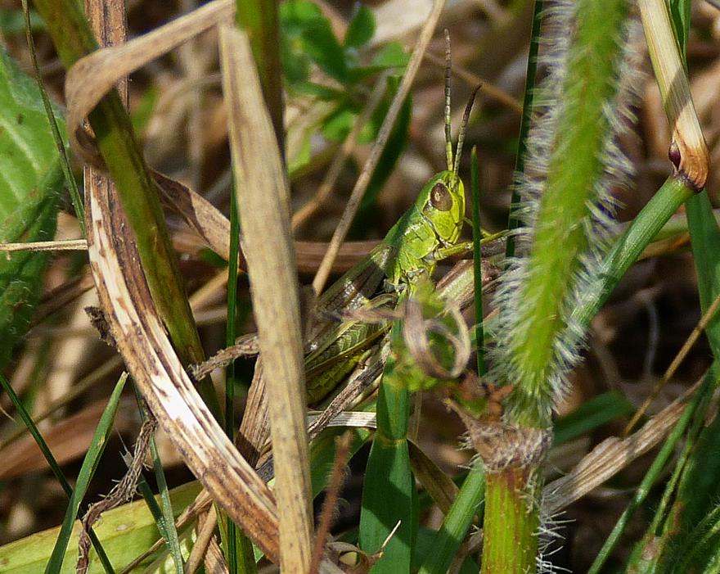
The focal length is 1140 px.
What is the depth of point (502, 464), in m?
0.058
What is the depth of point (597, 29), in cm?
5.1
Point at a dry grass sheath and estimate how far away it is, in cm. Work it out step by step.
Pixel: (269, 292)
Edges: (236, 30), (306, 571)
Apparent span = √((306 − 236)² + (571 − 30)²) = 546 px
Real span ≈ 2.8 cm
Depth = focal length × real span ÷ apparent span = 1140 × 2.8 ÷ 546 = 5.8 cm
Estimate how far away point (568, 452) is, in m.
0.104
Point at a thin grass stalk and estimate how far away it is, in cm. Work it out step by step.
Pixel: (229, 376)
Edges: (229, 572), (232, 186)
Apparent span = √((232 − 229)² + (572 − 186)²) = 386 px
Real span ≈ 2.4 cm
Depth = focal length × real span ÷ apparent span = 1140 × 2.4 ÷ 386 = 7.1 cm
